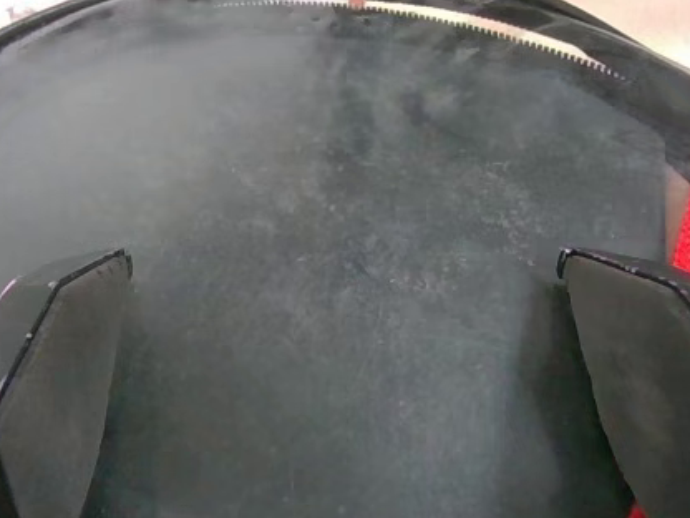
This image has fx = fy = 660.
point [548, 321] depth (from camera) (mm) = 112
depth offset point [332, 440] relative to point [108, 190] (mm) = -28
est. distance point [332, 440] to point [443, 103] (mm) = 82
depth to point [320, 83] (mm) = 150
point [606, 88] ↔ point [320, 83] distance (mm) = 64
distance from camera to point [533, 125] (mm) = 142
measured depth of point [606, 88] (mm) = 147
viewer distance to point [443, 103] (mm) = 147
